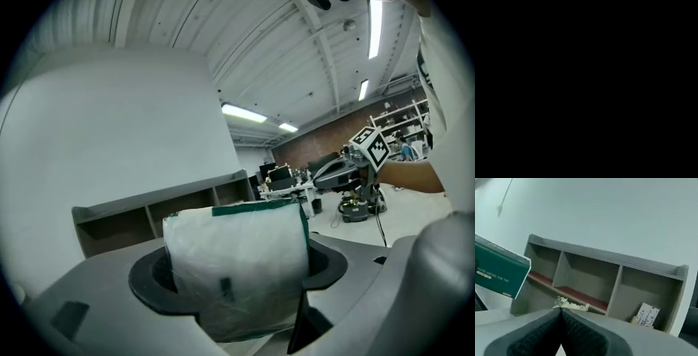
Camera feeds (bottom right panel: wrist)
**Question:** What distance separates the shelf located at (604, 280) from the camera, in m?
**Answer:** about 0.704m

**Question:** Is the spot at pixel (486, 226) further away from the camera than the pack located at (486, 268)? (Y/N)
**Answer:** Y

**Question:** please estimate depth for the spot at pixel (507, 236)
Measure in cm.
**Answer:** about 114.7cm

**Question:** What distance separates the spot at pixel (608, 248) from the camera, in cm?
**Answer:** about 70.9cm

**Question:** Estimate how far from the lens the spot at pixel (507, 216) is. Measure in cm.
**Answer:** about 119.7cm

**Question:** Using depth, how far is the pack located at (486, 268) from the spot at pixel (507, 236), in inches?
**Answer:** about 47.7in

